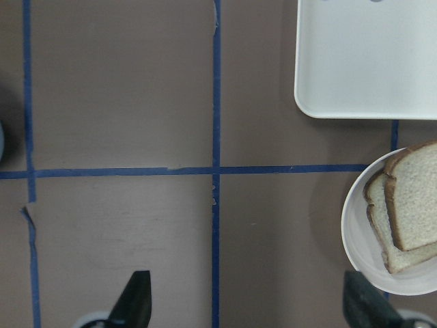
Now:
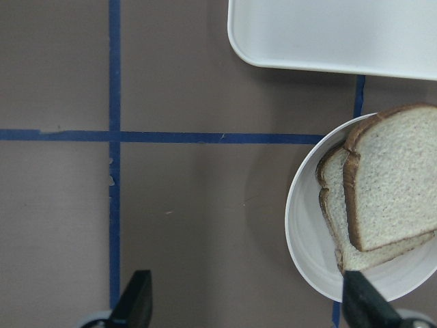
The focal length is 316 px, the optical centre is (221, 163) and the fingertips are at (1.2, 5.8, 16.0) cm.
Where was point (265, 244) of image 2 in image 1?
[326, 247]
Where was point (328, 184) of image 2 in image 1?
[373, 201]
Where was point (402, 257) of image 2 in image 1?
out of view
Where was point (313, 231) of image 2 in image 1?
[363, 238]
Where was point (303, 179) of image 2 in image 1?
[353, 198]
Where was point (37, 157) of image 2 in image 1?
[166, 186]
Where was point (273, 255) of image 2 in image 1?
[333, 256]
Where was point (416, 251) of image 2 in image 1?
out of view
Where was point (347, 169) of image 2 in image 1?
[387, 189]
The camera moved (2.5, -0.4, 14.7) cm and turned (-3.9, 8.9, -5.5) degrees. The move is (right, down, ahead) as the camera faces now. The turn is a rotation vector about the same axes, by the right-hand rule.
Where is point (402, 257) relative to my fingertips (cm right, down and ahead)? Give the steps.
Match in image 1: out of view, so can't triangulate
Depth by eye ≈ 32.9 cm
Right of the camera = (x - centre x) · depth / focal length = (402 - 221) · 32.9 / 316 = 18.8 cm
Down from the camera = (y - centre y) · depth / focal length = (257 - 163) · 32.9 / 316 = 9.8 cm
Offset = (right, down, depth) - fingertips = (18.8, 9.8, 32.9) - (1.2, 5.8, 16.0) = (17.6, 4.0, 16.9) cm
If I closed now, would that point be between the fingertips? no
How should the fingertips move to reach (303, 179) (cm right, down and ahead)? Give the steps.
Match in image 1: (353, 198)
Lens distortion: small
Corrected for the turn = (353, 198) rotated by (3.9, -8.9, 5.5) degrees = (295, 185)
Shift in x = 295 - 303 = -8 px, too small to triangulate
Depth by eye ≈ 28.8 cm
Right of the camera = (x - centre x) · depth / focal length = (303 - 221) · 28.8 / 316 = 7.5 cm
Down from the camera = (y - centre y) · depth / focal length = (179 - 163) · 28.8 / 316 = 1.5 cm
Offset = (right, down, depth) - fingertips = (7.5, 1.5, 28.8) - (1.2, 5.8, 16.0) = (6.3, -4.3, 12.8) cm
If I closed now, would that point be between the fingertips? no
